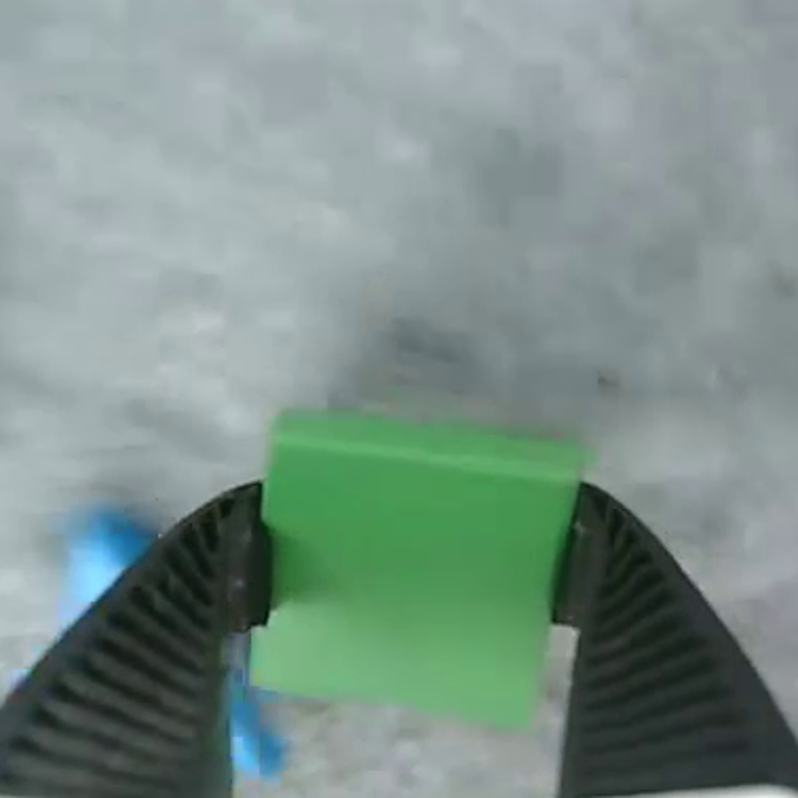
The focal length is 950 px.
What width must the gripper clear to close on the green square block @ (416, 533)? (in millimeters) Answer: 36
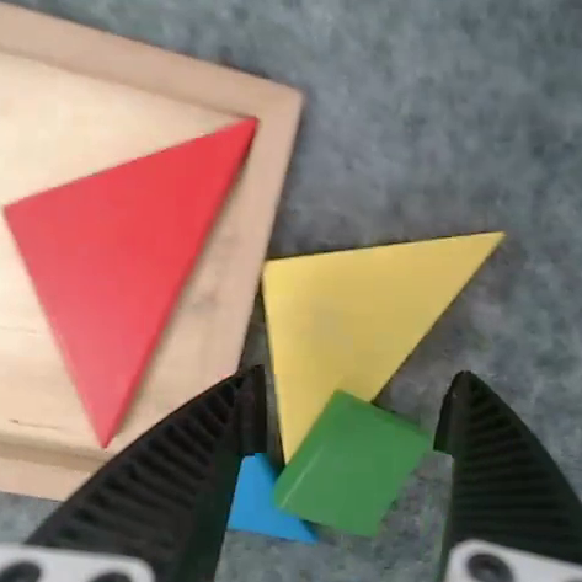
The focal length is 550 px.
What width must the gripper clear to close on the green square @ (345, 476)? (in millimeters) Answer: 32
